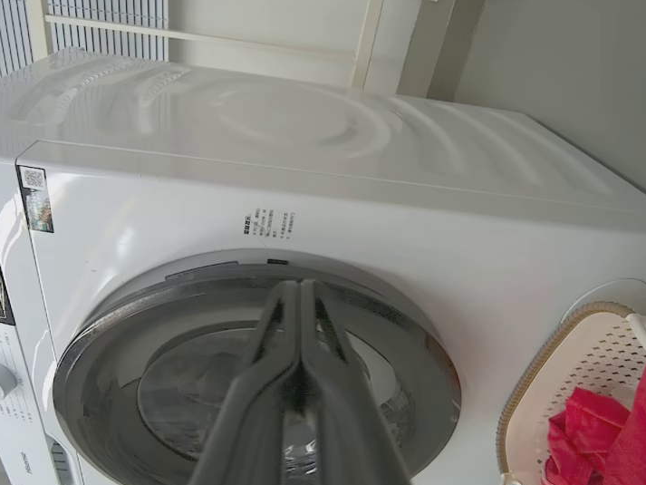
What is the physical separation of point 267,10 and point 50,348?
44.37 inches

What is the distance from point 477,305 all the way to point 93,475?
23.98 inches

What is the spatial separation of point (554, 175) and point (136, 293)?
526mm

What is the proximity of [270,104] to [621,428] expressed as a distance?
60.2 cm

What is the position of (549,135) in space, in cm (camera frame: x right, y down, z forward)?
(38.1, -18.2, 79.7)

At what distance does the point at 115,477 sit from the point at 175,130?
467mm

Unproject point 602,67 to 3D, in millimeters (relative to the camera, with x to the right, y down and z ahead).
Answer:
(422, -266, 717)

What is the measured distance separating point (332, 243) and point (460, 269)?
0.142 m

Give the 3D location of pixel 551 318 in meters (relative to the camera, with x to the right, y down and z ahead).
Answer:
(0.261, 0.089, 0.533)

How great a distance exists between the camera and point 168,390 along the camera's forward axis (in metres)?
0.552

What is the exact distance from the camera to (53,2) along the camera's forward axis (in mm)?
1249

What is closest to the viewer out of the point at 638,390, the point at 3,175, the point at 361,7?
the point at 3,175

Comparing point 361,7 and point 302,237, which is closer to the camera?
point 302,237

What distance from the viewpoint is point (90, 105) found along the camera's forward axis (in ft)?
1.694

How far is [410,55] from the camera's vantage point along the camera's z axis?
1.363 metres

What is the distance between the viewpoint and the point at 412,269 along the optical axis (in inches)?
18.75

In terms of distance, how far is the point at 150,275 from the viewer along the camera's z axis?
0.443 meters

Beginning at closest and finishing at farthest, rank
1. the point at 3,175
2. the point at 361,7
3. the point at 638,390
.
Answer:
the point at 3,175 < the point at 638,390 < the point at 361,7

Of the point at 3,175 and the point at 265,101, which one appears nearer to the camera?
the point at 3,175

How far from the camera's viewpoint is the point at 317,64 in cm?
137.0

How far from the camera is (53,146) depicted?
0.405 m

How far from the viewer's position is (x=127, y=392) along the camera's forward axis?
521mm

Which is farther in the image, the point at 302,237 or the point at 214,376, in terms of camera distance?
the point at 214,376
